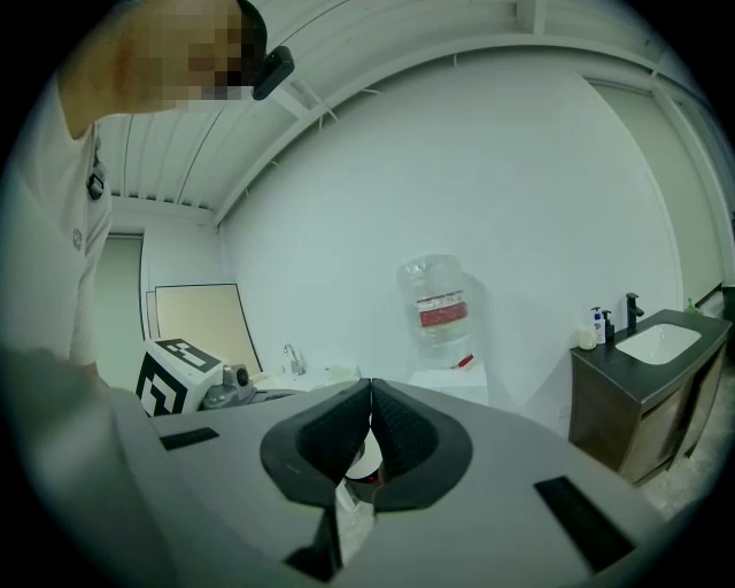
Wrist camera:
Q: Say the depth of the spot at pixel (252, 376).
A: It's about 1505 mm away.
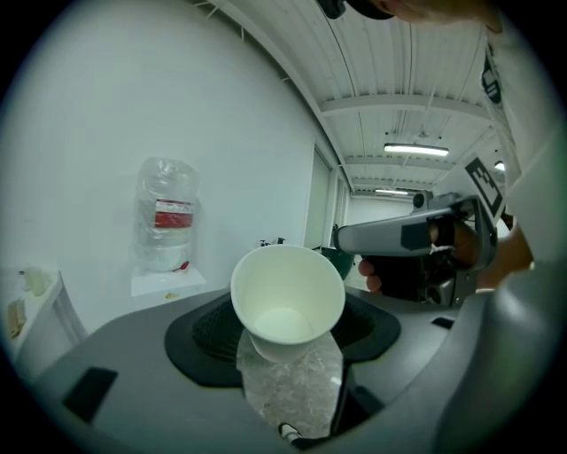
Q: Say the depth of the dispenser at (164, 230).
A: It's about 375 mm away.
